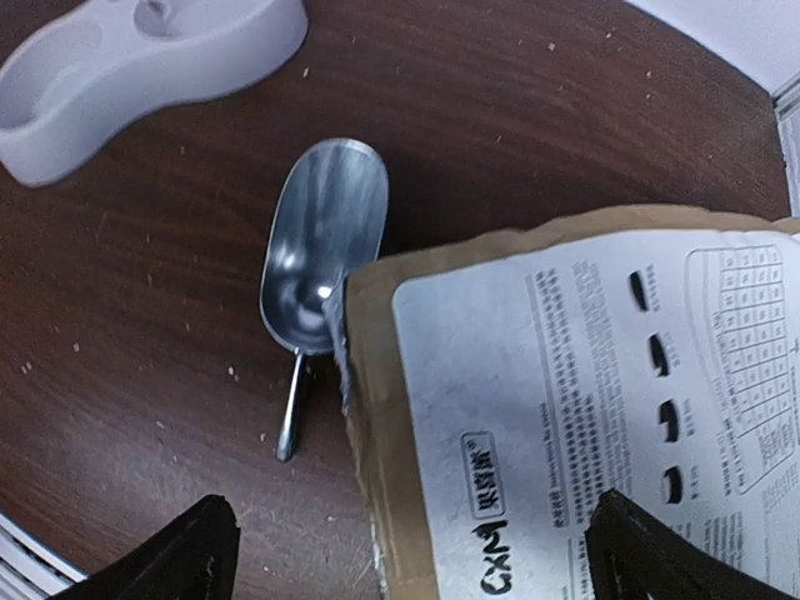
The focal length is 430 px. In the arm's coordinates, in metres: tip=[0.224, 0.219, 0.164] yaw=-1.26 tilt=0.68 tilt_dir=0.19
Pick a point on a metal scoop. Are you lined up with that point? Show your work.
Metal scoop: at (329, 221)
Spot straight below the gripper: (394, 472)
Offset right in the picture ≈ -0.032 m
Offset up in the picture ≈ 0.124 m
Picture right, in the arm's axes = (cos(yaw), sin(yaw)) = (cos(-1.26), sin(-1.26)) = (0.306, -0.952)
Picture up, in the arm's axes = (-sin(yaw), cos(yaw)) = (0.952, 0.306)
Move = offset right * picture right + offset up * picture up = -0.032 * (0.306, -0.952) + 0.124 * (0.952, 0.306) = (0.108, 0.068) m
New position = tip + move = (0.224, 0.219) + (0.108, 0.068) = (0.332, 0.287) m
Distance to move = sqrt(0.108^2 + 0.068^2) = 0.128 m
Lined up (within 0.02 m)? 0.128 >= 0.02, so no
